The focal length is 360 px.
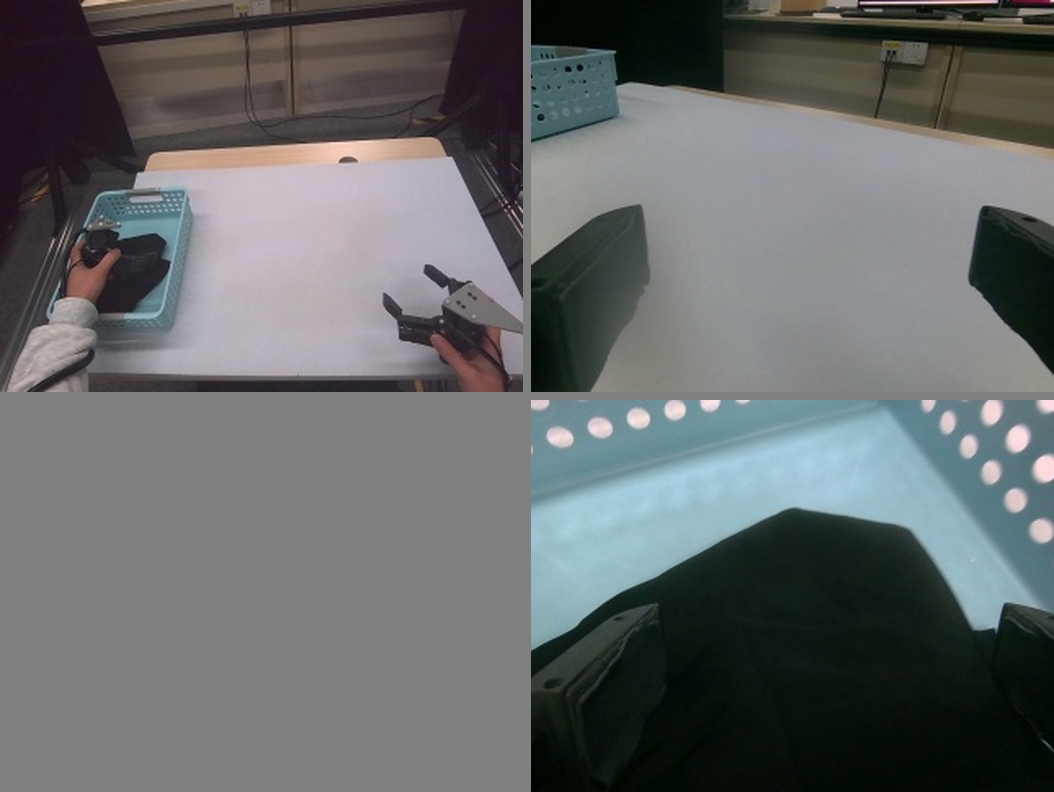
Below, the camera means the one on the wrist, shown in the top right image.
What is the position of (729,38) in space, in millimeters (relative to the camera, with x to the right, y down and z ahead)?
(-300, -749, 1669)

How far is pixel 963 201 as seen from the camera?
0.303 metres

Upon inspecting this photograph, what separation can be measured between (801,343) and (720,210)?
136mm

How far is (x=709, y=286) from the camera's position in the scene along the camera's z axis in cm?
20.7

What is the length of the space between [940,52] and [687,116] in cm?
118.8

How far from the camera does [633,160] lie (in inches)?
13.94

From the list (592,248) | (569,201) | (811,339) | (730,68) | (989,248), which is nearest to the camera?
(592,248)

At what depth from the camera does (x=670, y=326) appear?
0.597ft

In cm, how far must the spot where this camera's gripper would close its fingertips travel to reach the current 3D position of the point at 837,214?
17.1

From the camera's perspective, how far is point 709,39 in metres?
1.287

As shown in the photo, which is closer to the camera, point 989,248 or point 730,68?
point 989,248

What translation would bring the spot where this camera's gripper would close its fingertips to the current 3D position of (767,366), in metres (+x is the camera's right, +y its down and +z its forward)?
(-0.016, 0.073, 0.052)

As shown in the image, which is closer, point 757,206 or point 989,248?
point 989,248

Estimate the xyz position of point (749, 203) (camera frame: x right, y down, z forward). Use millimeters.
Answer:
(-36, 6, 290)

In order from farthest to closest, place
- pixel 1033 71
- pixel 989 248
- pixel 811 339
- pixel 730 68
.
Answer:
pixel 730 68 → pixel 1033 71 → pixel 811 339 → pixel 989 248

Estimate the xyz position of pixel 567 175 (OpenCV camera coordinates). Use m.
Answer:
(-0.211, -0.019, 0.323)

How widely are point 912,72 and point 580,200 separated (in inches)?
54.79

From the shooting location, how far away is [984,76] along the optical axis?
1328mm

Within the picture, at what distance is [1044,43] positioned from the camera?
120.5 centimetres

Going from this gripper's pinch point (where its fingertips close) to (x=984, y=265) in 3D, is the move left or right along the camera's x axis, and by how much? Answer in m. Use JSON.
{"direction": "right", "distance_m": 0.045}

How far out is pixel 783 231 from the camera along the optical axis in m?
0.259

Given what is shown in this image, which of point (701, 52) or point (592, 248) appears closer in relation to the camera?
point (592, 248)

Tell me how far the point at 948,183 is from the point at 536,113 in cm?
44.1

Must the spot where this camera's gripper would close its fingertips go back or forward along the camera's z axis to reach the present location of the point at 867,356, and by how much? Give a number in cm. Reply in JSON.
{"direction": "forward", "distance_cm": 5.9}

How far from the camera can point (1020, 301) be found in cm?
8.0

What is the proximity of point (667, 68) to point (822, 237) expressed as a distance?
3.592 ft

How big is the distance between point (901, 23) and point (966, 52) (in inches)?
10.24
